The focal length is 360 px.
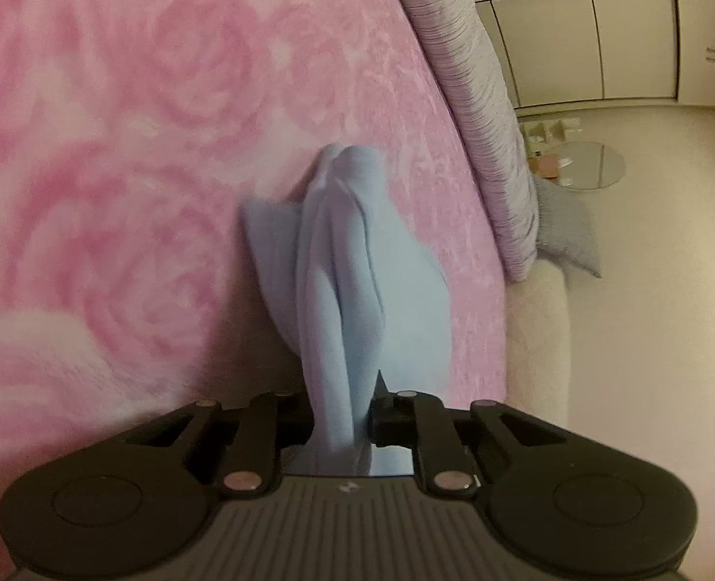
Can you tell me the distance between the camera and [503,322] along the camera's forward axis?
1.180 m

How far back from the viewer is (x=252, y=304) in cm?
15.9

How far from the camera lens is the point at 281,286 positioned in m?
0.152

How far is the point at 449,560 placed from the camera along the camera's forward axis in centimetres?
4.1

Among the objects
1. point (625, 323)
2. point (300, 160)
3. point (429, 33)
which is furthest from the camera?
point (625, 323)

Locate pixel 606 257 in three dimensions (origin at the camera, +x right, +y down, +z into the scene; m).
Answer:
(1.148, -0.150, 1.354)

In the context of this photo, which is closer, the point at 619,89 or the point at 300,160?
the point at 300,160

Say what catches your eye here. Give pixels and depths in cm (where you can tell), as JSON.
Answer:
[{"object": "striped grey-lilac pillow", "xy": [479, 128], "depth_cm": 75.0}, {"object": "round glass table", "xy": [585, 164]}, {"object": "grey cloth", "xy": [567, 235], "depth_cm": 123.6}, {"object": "pink rose-patterned bedspread", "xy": [114, 176], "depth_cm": 9.9}, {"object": "light blue garment", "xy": [340, 283], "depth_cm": 12.4}]

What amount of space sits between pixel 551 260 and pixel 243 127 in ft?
4.713

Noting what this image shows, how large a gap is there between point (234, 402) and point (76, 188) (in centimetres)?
10.4

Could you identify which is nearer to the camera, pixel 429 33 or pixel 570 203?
pixel 429 33

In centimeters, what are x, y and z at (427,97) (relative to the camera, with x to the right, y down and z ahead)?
(12.2, -33.0, 54.4)

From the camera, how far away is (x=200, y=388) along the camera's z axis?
126 mm

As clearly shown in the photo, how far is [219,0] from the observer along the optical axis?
0.471ft

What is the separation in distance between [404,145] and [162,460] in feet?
1.387

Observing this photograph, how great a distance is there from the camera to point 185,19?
12.5 cm

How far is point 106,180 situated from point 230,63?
104 millimetres

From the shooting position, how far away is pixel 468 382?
2.085 feet
